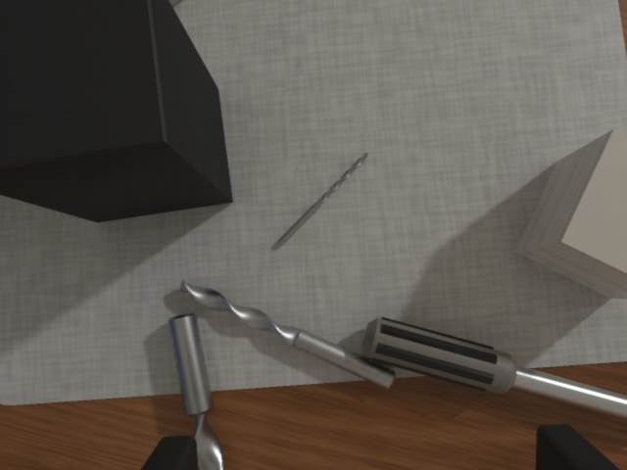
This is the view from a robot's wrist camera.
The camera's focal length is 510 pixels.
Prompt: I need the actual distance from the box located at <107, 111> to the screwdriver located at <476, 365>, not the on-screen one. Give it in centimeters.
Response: roughly 16.8 centimeters

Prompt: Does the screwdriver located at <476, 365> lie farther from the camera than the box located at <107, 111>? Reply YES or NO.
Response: YES.

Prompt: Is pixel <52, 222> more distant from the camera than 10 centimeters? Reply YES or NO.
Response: YES.

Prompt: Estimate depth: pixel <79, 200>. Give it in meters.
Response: 0.191 meters.

